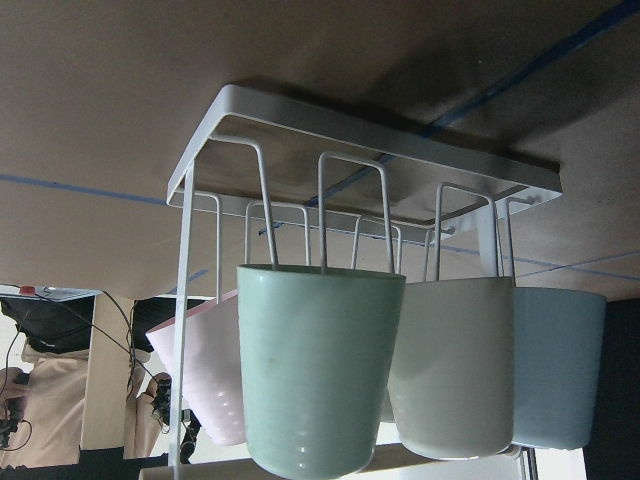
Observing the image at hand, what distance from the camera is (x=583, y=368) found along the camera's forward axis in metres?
0.244

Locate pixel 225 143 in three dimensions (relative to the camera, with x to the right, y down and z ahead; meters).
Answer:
(-0.053, -0.055, 0.260)

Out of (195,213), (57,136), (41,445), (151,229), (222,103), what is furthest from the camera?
(41,445)

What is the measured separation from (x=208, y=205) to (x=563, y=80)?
22.6cm

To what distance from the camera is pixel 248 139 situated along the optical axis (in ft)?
0.761

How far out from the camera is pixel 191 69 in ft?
0.645

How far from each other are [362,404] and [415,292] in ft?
0.202

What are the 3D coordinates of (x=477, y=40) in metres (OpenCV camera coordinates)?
(0.062, -0.080, 0.183)

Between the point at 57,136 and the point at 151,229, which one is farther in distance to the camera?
the point at 151,229

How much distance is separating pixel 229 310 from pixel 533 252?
379 millimetres

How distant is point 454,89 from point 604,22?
62mm

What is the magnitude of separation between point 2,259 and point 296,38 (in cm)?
46.6

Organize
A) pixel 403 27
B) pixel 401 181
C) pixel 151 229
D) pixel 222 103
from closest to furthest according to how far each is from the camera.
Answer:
pixel 403 27
pixel 222 103
pixel 401 181
pixel 151 229

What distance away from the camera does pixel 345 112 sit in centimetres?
23.2

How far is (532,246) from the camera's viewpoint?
1.611 ft

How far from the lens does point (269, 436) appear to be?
0.187m

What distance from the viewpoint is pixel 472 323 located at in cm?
21.7

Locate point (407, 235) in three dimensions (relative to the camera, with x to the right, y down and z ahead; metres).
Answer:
(0.076, -0.006, 0.407)

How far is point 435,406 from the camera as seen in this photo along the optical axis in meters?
0.219

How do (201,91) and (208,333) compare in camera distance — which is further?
(208,333)

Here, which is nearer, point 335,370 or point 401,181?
point 335,370

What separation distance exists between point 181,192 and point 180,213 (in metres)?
0.070

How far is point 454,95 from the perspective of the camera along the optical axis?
0.219 m
